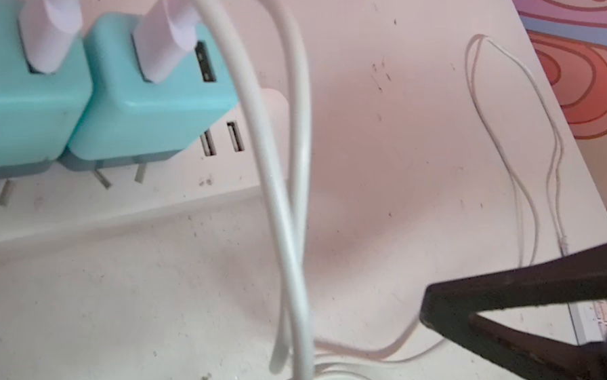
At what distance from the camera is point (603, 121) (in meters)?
0.571

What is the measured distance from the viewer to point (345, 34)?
0.979 ft

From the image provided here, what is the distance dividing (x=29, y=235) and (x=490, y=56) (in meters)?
0.429

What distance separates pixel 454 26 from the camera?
1.351 feet

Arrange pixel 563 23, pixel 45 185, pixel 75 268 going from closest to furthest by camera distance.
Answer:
pixel 45 185 < pixel 75 268 < pixel 563 23

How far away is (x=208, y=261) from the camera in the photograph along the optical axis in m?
0.186

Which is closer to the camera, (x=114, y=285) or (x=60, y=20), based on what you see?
(x=60, y=20)

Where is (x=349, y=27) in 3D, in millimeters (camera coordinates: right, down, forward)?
(29, -103, 303)

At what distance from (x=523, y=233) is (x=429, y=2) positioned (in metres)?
0.192

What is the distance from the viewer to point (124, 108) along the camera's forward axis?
0.342 feet

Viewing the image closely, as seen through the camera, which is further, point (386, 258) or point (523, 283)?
point (386, 258)

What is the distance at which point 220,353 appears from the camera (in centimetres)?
17.9

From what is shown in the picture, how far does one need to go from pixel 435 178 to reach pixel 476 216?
0.046 metres

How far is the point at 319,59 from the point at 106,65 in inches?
7.35

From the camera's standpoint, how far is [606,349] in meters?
0.172

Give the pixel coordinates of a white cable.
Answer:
(295,250)

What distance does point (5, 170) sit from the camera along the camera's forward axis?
0.115 metres

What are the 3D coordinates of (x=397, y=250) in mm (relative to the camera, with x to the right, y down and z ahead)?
(52, 31, 270)
